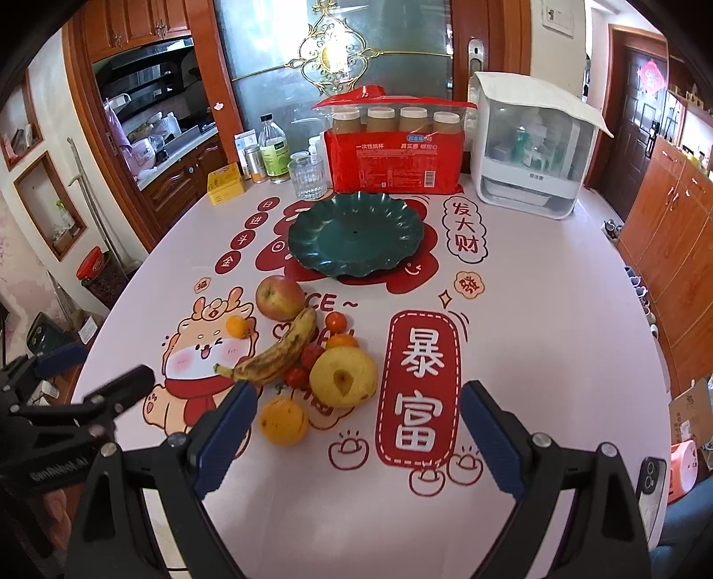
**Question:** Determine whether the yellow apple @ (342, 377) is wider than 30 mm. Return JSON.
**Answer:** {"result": true}

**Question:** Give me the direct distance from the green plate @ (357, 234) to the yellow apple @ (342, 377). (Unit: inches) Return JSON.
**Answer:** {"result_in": 11.4}

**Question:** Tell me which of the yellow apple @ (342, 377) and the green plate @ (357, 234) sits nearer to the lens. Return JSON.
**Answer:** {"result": "yellow apple"}

